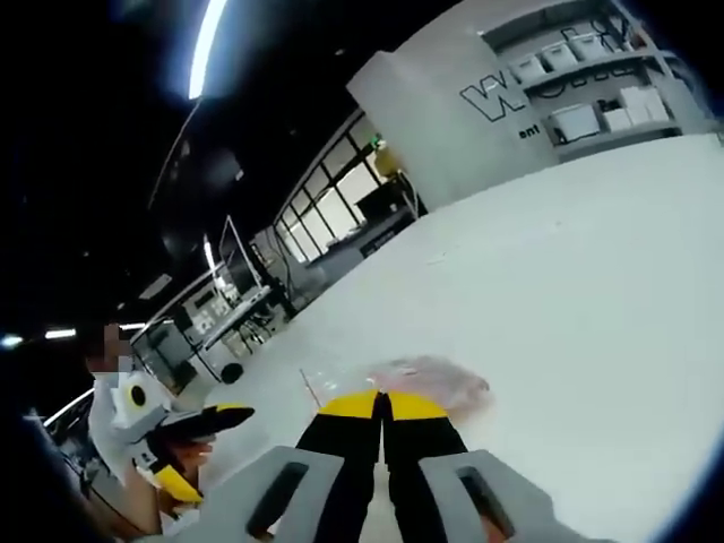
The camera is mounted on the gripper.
bag position in the image ... (424, 382)
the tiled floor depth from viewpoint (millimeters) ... not visible
